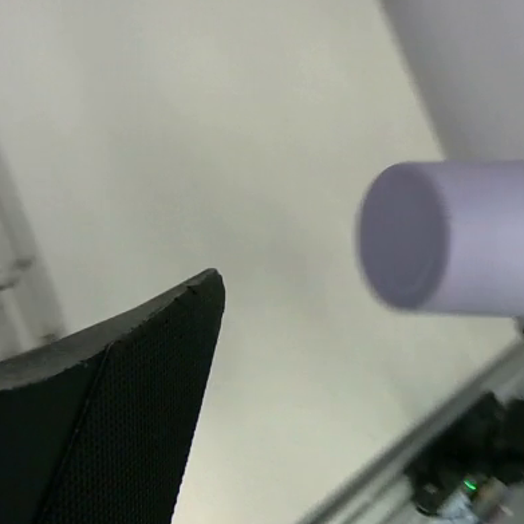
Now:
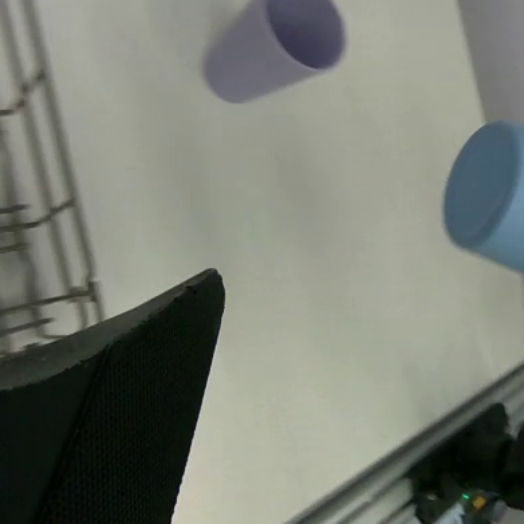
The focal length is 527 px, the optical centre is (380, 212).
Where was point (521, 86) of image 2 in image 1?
[463, 88]
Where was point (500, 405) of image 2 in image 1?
[490, 393]
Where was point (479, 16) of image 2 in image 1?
[412, 30]
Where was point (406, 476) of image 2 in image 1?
[404, 473]
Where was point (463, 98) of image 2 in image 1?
[407, 109]
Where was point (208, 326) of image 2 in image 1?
on the gripper
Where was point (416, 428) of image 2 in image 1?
[405, 426]
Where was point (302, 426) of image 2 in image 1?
[288, 439]
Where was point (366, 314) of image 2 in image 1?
[338, 325]
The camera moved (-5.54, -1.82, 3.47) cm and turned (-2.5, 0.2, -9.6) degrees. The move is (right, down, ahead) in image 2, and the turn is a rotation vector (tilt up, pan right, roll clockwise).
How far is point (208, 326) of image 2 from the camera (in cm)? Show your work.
In image 1: it moves with the camera, so can't triangulate
Estimated depth ≈ 13.8 cm
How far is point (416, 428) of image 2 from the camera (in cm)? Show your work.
In image 1: (405, 426)
Lens distortion: small
Corrected for the turn = (405, 426) rotated by (2.5, -0.2, 9.6) degrees = (369, 401)
Parallax in x = 369 - 416 = -47 px
Pixels from centre = 369 - 380 = -11 px
Depth = (focal length × move right - pixels from centre × move ahead) / parallax = (527 × (-5.54) - (-11) × 3.47) / (-47) = (-2919.58 - (-38.17)) / (-47) = -2881.41 / (-47) = 61.3 cm
